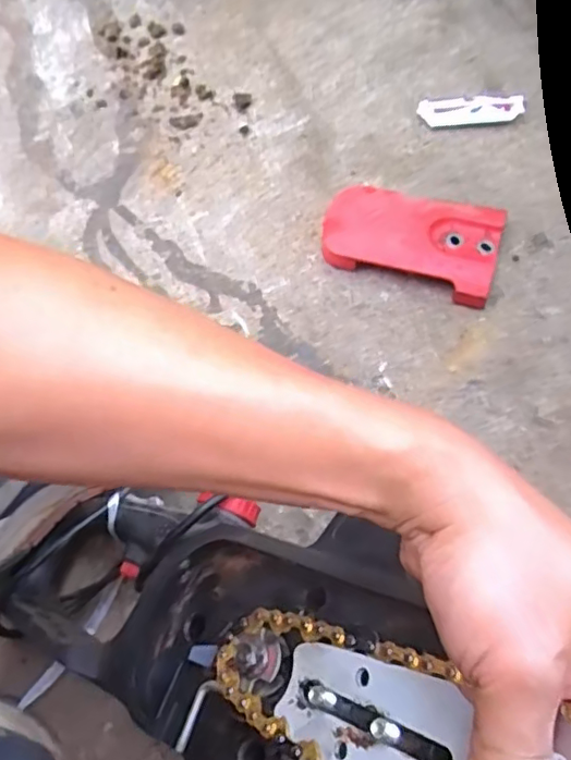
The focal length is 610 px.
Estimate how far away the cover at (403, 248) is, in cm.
59.9
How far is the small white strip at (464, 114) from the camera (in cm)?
67.0
